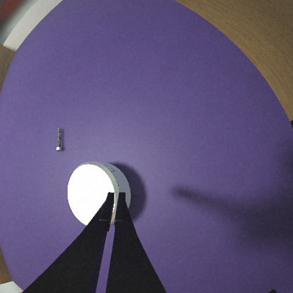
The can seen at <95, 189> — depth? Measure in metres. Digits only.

0.154

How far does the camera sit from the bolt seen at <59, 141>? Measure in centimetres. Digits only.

23.2

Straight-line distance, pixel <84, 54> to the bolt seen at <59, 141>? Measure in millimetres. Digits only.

207

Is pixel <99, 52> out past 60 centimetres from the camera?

nope

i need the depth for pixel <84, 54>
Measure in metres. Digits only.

0.268

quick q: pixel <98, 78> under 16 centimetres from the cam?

nope

